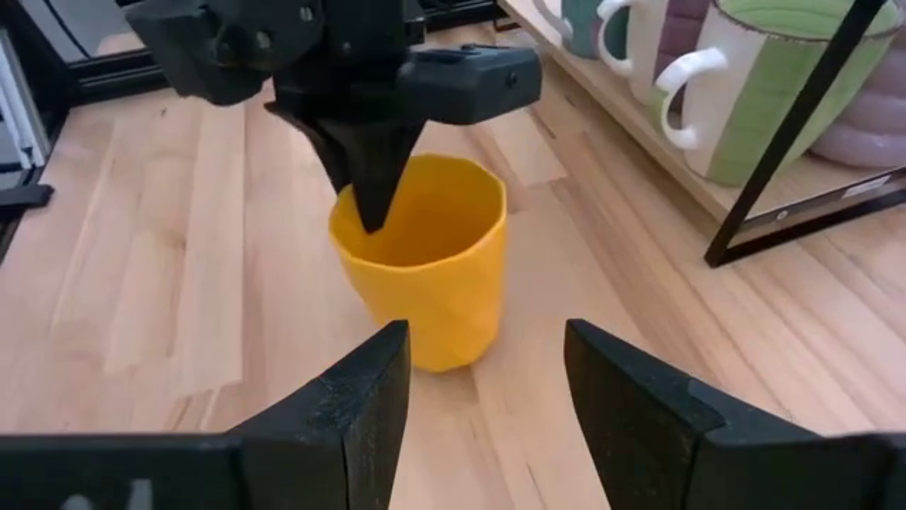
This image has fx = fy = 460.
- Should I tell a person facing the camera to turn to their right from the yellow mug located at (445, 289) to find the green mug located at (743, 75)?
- No.
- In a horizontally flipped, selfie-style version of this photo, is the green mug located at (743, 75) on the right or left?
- Left.
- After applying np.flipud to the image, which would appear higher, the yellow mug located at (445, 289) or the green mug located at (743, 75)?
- The yellow mug.
